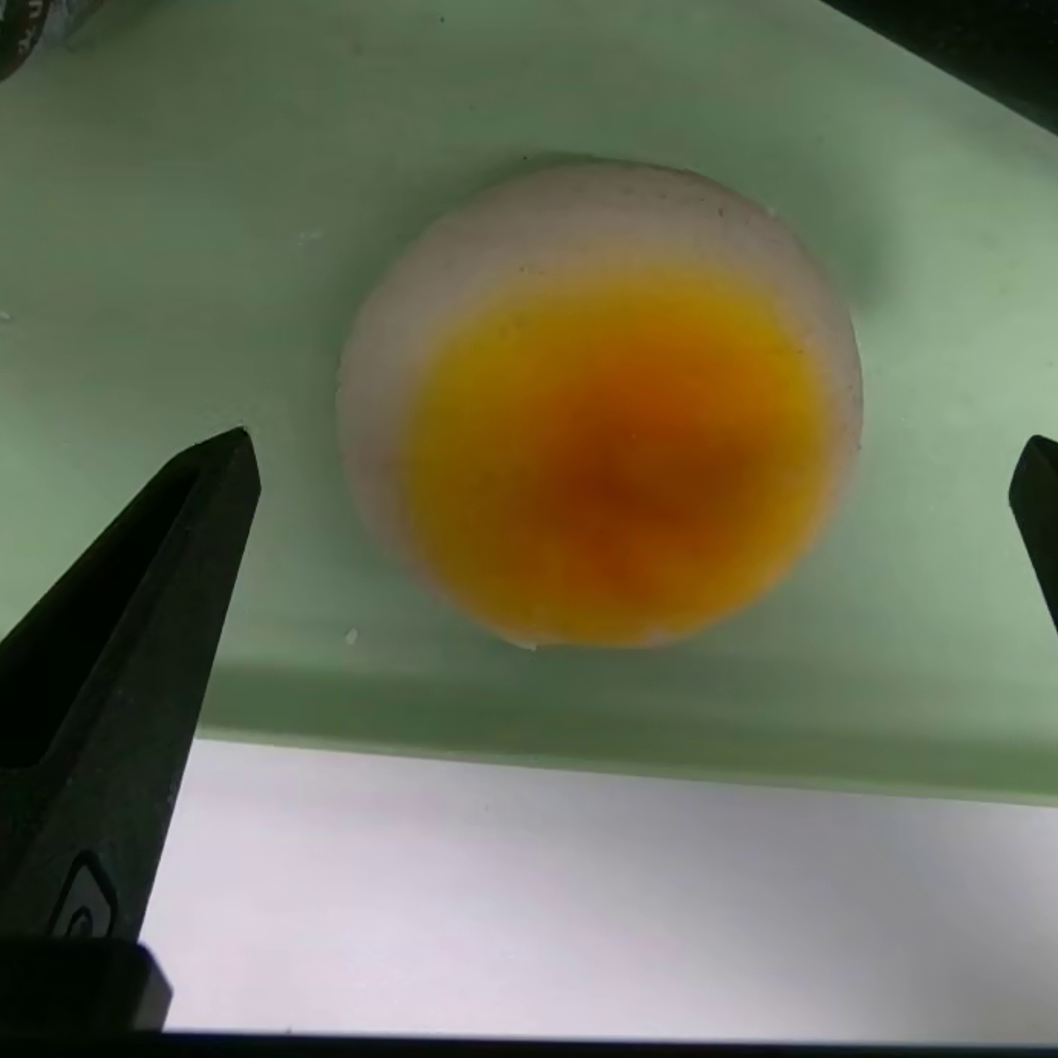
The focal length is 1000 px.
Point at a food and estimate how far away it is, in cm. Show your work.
Position in the image: (602, 389)
Edge pixels: (438, 590), (771, 216)
Size in pixels = √((771 - 438)² + (590 - 216)²) = 501 px
Actual size ≈ 6.6 cm
Depth = focal length × actual size / size in pixels = 1000 × 6.6 / 501 = 13.2 cm
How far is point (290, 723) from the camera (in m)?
0.173
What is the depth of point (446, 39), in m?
0.127
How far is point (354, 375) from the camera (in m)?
0.132
